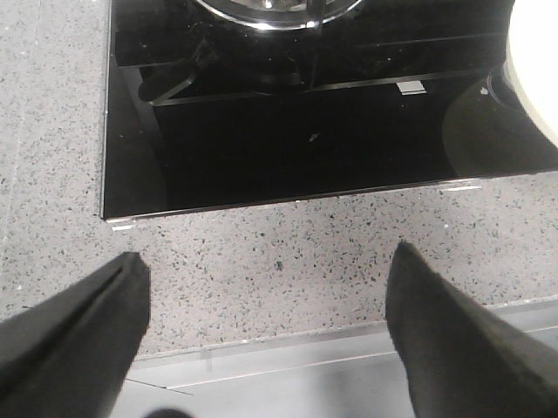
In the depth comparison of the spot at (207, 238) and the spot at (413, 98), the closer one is the spot at (207, 238).
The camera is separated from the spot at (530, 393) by 2.5 inches.
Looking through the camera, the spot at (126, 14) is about 14.3 inches away.
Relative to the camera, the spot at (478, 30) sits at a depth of 14.3 inches.
